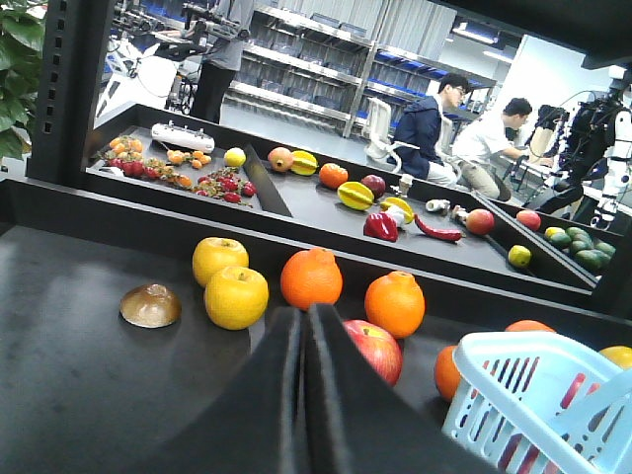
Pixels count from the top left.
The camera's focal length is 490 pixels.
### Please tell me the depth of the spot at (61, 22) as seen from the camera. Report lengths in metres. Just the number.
0.671

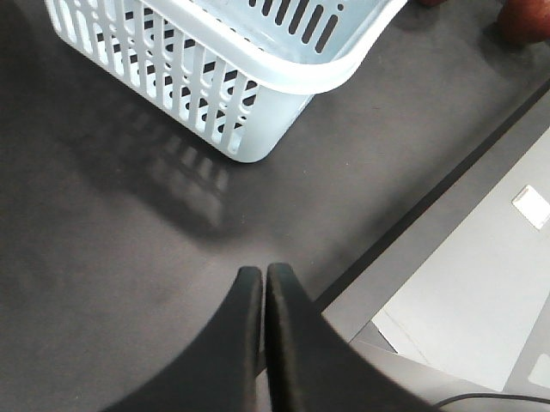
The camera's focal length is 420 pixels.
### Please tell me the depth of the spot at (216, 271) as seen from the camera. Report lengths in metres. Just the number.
0.310

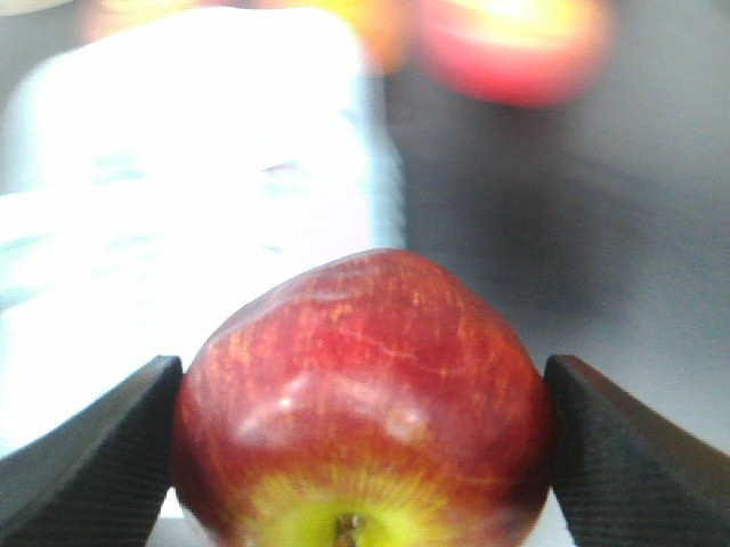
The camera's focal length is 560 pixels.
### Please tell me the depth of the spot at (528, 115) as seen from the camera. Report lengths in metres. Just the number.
0.357

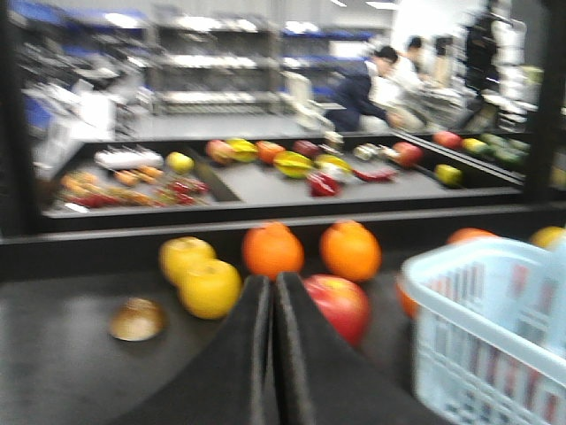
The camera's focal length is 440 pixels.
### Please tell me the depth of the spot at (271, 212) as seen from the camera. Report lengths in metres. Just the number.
0.895

